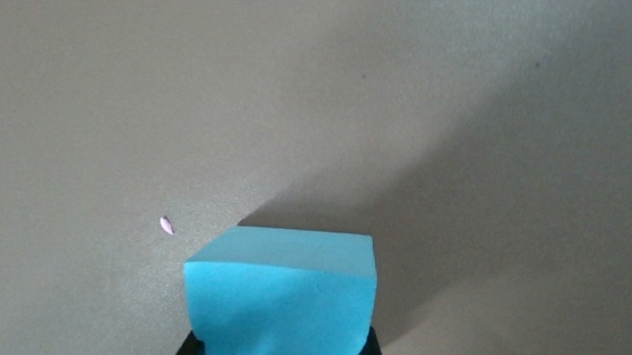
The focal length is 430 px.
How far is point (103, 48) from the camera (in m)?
0.194
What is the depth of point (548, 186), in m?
0.182
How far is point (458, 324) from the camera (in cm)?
19.3
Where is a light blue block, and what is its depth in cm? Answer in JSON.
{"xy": [280, 298], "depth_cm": 13.6}
